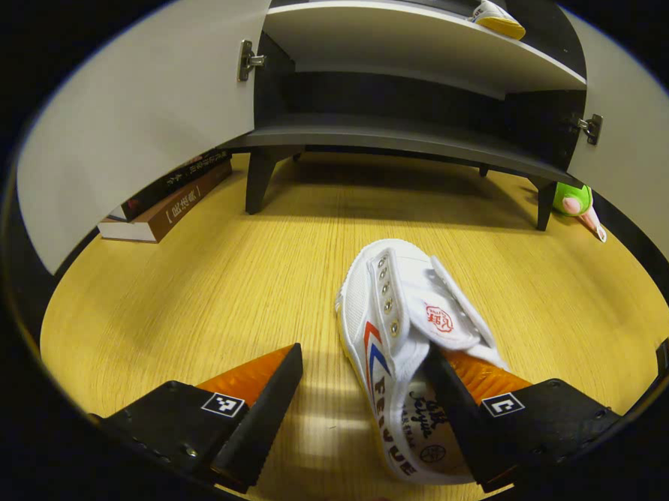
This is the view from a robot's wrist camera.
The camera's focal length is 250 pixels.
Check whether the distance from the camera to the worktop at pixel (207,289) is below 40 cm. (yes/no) yes
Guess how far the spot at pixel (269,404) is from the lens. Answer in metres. about 0.09 m
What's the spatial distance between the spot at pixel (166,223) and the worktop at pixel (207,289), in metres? about 0.15 m
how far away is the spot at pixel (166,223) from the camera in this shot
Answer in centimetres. about 27 cm
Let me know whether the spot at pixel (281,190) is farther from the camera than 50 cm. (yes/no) no
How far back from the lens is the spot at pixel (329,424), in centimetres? about 12 cm
